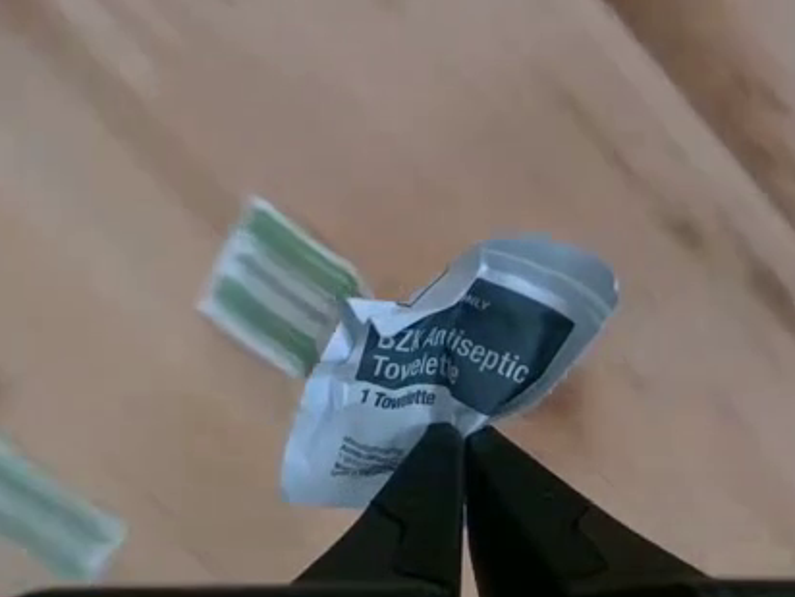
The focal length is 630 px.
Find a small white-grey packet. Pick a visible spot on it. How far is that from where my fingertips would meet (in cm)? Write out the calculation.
Where the fingertips would meet: at (470, 447), depth ≈ 10.9 cm
Small white-grey packet: at (450, 358), depth ≈ 10.3 cm
Ahead = object depth - fingertip depth = 10.3 - 10.9 = -0.6 cm
Right of the fingertips ≈ -0.4 cm
Down from the fingertips ≈ -1.6 cm
Straight-line distance = √(ahead² + right² + down²) = √((-0.6)² + (-0.4)² + (-1.6)²) = 1.8 cm
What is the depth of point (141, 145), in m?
0.156
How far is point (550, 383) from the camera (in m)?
0.103
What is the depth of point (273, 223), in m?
0.155
